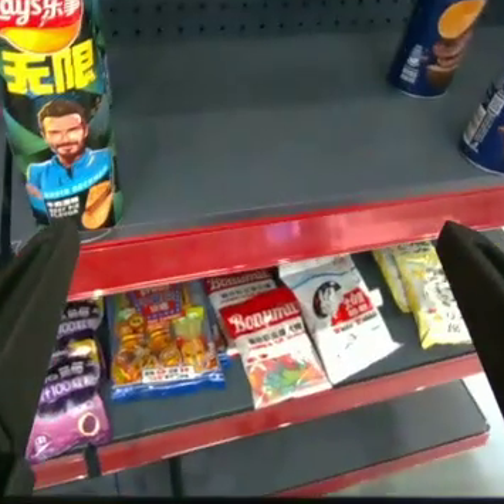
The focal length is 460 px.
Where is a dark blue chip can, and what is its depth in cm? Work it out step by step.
Pixel: (436, 68)
Edge pixels: (407, 26), (465, 51)
Apparent span = √((465 - 407)² + (51 - 26)²) = 63 px
True span ≈ 6.3 cm
Distance = focal length · true span / apparent span = 460 · 6.3 / 63 = 46.0 cm
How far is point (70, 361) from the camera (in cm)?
70.1
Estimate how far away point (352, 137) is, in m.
0.437
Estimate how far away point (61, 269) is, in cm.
11.7
